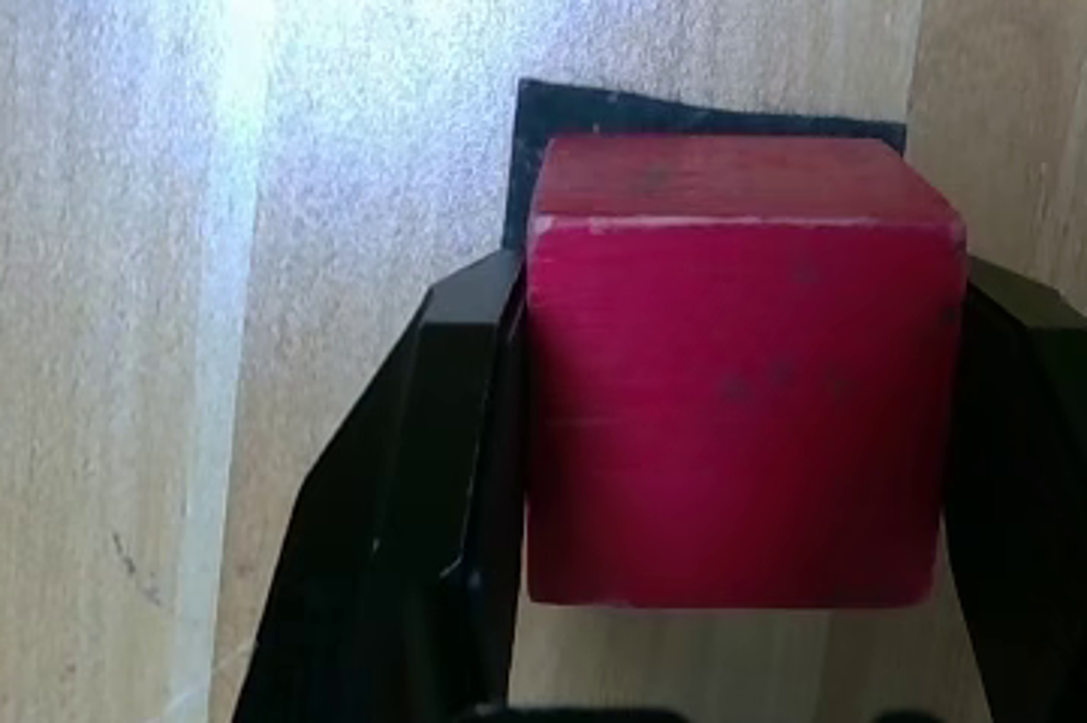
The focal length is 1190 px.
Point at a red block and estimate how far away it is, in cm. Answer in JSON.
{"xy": [730, 405], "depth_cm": 10.3}
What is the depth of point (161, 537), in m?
0.14
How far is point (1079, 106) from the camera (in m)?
0.13
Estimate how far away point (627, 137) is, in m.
0.13
